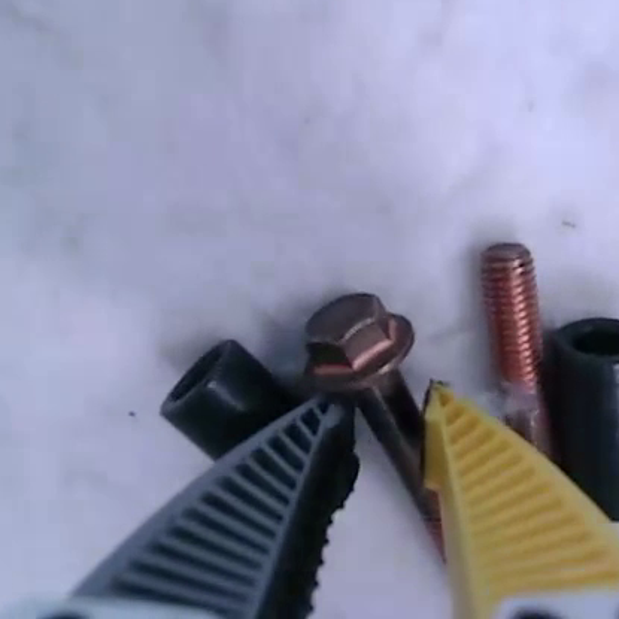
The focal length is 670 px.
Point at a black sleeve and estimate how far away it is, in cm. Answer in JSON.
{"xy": [220, 397], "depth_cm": 11.2}
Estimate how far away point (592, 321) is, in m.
0.12
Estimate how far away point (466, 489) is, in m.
0.10
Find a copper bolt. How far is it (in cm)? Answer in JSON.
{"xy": [360, 339], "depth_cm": 11.0}
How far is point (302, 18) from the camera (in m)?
0.11
